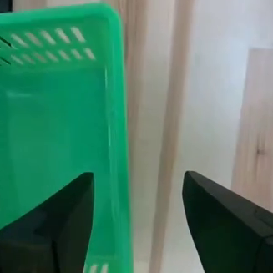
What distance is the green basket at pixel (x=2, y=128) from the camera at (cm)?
approx. 17 centimeters
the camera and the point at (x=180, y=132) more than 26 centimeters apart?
no
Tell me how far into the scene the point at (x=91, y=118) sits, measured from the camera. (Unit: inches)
approx. 7 inches
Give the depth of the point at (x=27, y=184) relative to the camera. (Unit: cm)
approx. 17 centimeters
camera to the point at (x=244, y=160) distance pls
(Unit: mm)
approx. 165 millimeters
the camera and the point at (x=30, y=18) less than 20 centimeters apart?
yes
